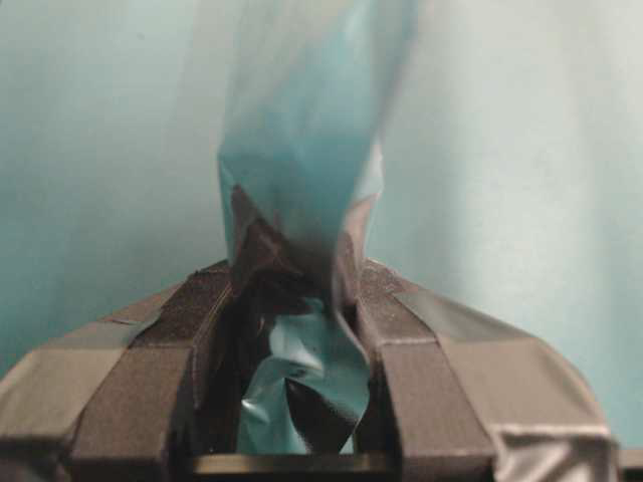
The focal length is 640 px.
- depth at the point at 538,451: 0.066 m.
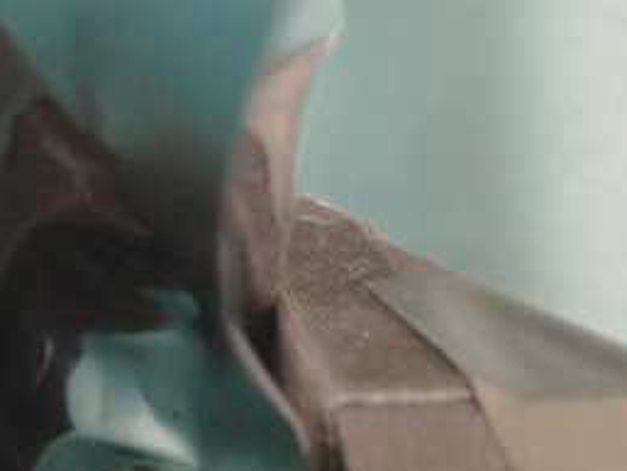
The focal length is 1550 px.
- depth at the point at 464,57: 0.184 m.
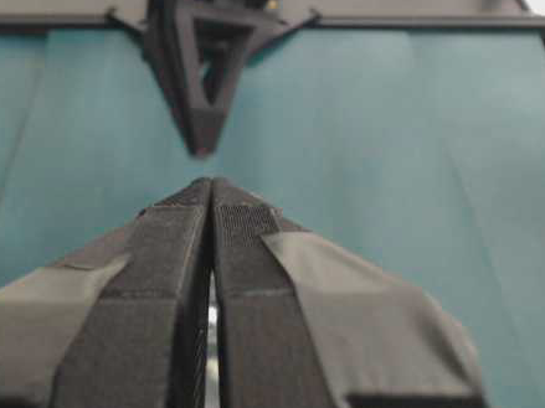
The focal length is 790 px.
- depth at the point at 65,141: 0.579 m.
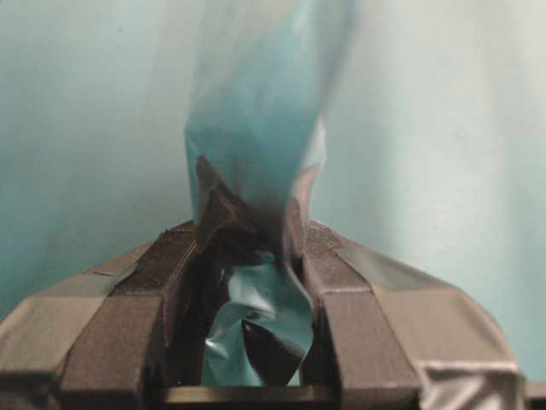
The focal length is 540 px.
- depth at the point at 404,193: 0.179 m.
